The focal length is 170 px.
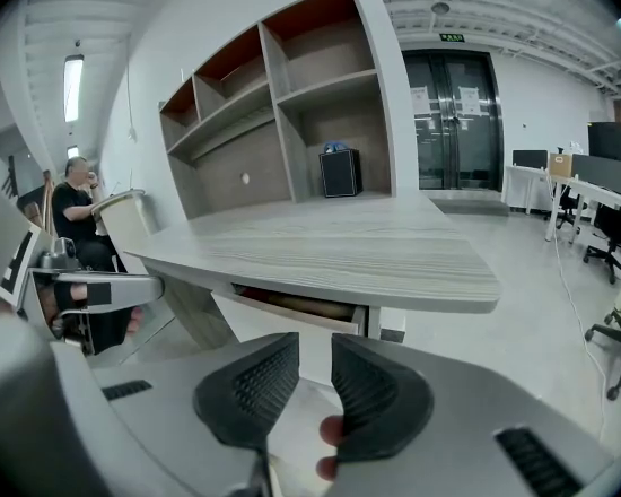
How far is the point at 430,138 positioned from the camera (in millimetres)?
2093

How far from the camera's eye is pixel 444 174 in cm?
223.7

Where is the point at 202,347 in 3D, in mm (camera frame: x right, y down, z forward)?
(-571, 521, 735)

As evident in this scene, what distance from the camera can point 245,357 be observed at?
0.220 ft

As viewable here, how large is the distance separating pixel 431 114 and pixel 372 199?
3073mm

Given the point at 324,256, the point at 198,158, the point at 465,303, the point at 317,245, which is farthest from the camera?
the point at 198,158

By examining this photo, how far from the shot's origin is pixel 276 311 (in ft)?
0.565

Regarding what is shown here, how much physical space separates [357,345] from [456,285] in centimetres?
7.5

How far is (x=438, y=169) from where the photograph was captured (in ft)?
7.382

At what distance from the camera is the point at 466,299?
7.6 cm

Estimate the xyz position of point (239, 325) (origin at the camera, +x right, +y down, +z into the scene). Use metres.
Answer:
(-0.099, 0.108, 0.216)

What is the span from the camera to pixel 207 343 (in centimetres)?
76.0

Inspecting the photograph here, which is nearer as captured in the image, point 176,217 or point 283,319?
point 283,319

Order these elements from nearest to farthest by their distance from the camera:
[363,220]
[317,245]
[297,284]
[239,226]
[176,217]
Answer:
[297,284] < [317,245] < [363,220] < [239,226] < [176,217]

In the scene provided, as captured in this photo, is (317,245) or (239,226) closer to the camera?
(317,245)

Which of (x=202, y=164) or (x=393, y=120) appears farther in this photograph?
(x=202, y=164)

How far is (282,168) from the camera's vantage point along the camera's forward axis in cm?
55.8

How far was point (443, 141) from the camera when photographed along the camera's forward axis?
202.5cm

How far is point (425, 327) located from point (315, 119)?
3.341 ft

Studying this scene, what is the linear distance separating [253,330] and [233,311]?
0.037 m

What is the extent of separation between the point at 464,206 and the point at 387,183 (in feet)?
8.652

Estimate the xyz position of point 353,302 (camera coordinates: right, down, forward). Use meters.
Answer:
(0.029, 0.036, 0.109)

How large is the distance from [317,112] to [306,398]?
3.220ft
